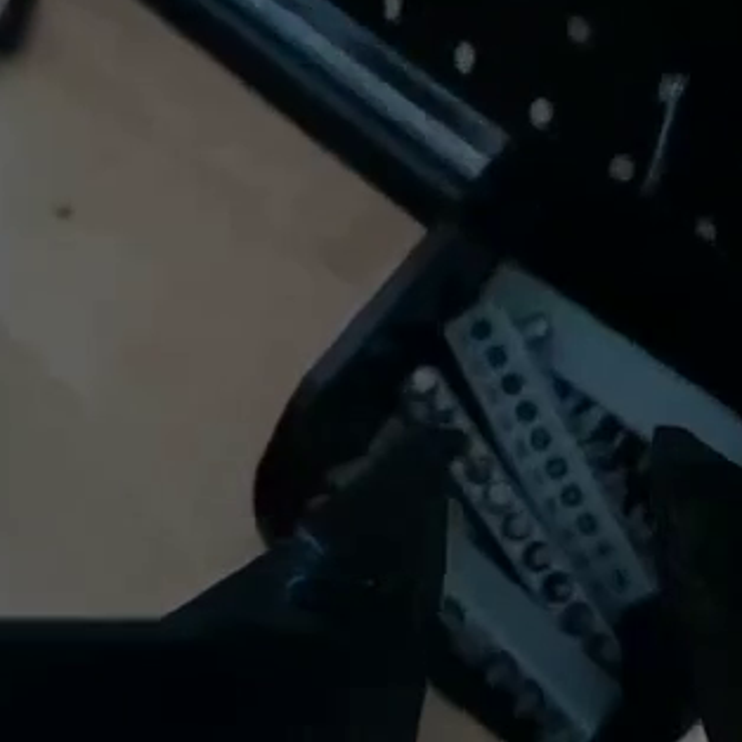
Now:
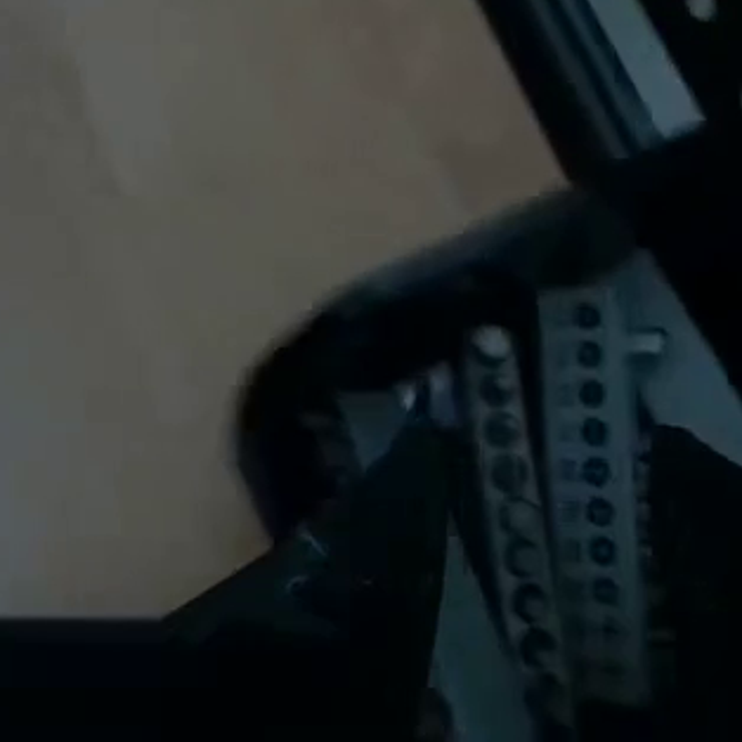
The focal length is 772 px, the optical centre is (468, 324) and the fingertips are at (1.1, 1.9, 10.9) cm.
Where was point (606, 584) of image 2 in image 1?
[585, 518]
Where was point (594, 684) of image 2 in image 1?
[610, 593]
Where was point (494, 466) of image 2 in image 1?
[465, 469]
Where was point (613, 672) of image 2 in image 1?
[619, 578]
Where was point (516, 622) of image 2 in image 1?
[532, 575]
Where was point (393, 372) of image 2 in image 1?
[361, 442]
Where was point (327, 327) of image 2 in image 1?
[292, 420]
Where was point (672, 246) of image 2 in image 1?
[526, 247]
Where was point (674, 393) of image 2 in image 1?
[571, 355]
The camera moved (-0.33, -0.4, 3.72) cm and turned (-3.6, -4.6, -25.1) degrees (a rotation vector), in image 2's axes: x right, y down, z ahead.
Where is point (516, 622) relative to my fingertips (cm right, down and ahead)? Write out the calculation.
Same point in image 1: (532, 575)
Lens distortion: small
Without the rotation = (532, 575) rotated by (3.6, 4.6, 25.1) degrees = (490, 541)
Shift in y = 541 - 622 = -81 px
Pixels from centre = 541 - 324 = 217 px
Depth = (focal length × move down - pixels from centre × move ahead) / shift = (772 × (-0.4) - 217 × 3.72) / (-81) = (-308.8 - 807.24) / (-81) = -1116.04 / (-81) = 13.8 cm
Right of the camera = (x - centre x) × depth / focal length = (516 - 468) × 13.8 / 772 = 0.9 cm
Down from the camera = (y - centre y) × depth / focal length = (622 - 324) × 13.8 / 772 = 5.3 cm
From the fingertips = (right, down, depth) - fingertips = (0.9, 5.3, 13.8) - (1.1, 1.9, 10.9) = (-0.2, 3.4, 2.9) cm
Between the fingers? no
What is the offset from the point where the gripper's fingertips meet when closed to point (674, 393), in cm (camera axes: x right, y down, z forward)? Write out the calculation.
Same point in image 1: (571, 355)
Lens distortion: small
Without the rotation = (571, 355) rotated by (3.6, 4.6, 25.1) degrees = (620, 363)
Shift in x = 620 - 674 = -54 px
Pixels from centre = 620 - 468 = 152 px
Depth = (focal length × move right - pixels from centre × move ahead) / shift = (772 × (-0.33) - 152 × 3.72) / (-54) = (-254.76 - 565.44) / (-54) = -820.2 / (-54) = 15.2 cm
Right of the camera = (x - centre x) × depth / focal length = (674 - 468) × 15.2 / 772 = 4.1 cm
Down from the camera = (y - centre y) × depth / focal length = (393 - 324) × 15.2 / 772 = 1.4 cm
From the fingertips = (right, down, depth) - fingertips = (4.1, 1.4, 15.2) - (1.1, 1.9, 10.9) = (3.0, -0.5, 4.3) cm
Between the fingers? no
